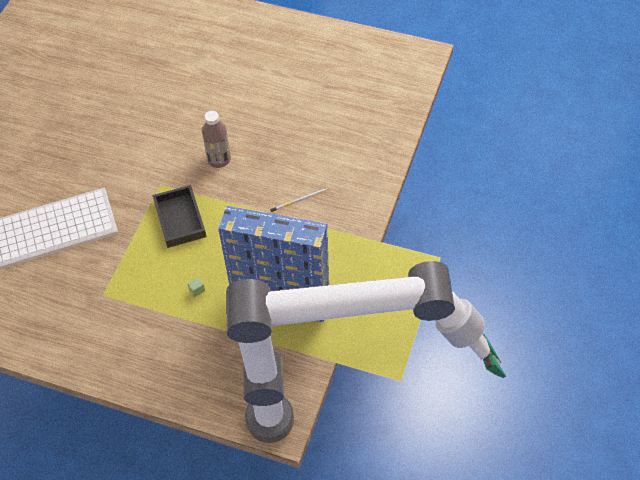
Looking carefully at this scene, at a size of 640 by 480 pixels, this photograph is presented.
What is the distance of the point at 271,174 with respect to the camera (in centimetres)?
231.0

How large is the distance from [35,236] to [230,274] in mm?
497

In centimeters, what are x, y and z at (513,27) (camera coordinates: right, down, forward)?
(67.2, -73.8, 346.1)

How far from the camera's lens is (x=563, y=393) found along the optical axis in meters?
2.690

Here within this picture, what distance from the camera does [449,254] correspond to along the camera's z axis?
2.947 metres

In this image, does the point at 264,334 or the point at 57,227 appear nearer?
the point at 264,334

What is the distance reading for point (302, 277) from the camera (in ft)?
6.417

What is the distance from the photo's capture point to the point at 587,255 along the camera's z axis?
2.932 m

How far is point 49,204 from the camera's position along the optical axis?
2.262m

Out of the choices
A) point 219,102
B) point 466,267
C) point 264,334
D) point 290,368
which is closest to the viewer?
point 264,334

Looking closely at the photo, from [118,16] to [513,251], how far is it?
130.7cm

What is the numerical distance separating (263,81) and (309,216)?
42.8 cm

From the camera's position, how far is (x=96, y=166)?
2337mm

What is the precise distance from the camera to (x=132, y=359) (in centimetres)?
205.2

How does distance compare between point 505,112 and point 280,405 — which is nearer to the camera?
point 280,405

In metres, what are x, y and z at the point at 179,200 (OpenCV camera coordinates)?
(-0.320, -0.090, 2.272)

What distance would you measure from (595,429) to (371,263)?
35.09 inches
